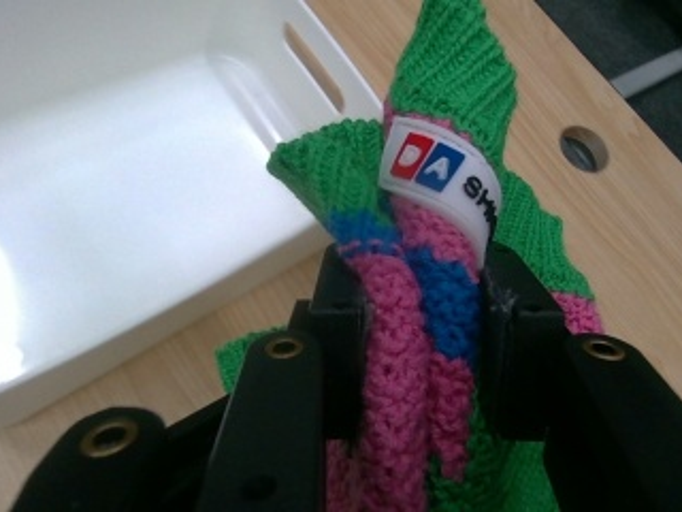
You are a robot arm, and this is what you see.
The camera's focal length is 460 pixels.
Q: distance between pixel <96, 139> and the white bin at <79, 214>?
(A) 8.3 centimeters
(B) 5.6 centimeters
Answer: B
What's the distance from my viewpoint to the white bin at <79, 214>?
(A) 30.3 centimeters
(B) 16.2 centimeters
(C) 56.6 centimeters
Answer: A
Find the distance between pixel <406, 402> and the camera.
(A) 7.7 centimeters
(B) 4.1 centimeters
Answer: A
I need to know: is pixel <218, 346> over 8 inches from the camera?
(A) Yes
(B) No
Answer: A
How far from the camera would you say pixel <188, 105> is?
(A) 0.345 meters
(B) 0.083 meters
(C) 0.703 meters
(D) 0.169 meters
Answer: A
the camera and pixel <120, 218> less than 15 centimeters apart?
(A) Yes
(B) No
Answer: B
